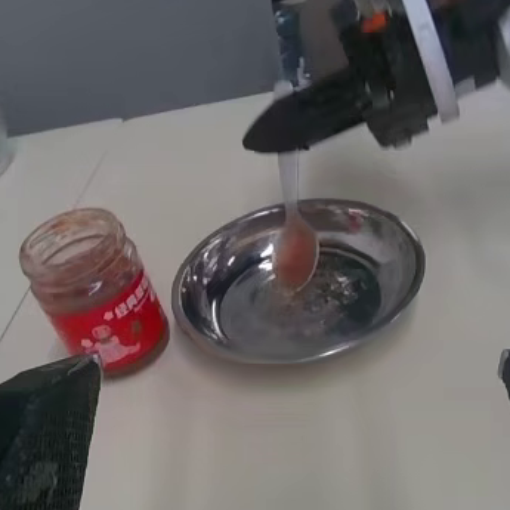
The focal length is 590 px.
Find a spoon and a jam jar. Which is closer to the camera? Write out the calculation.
Spoon: at (294, 246), depth ≈ 34.0 cm
Jam jar: at (82, 263), depth ≈ 27.9 cm
Compare the depths: 27.9 < 34.0
Closer to the camera: jam jar
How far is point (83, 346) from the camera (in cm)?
30.3
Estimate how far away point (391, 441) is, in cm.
25.5
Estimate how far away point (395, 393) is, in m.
0.273
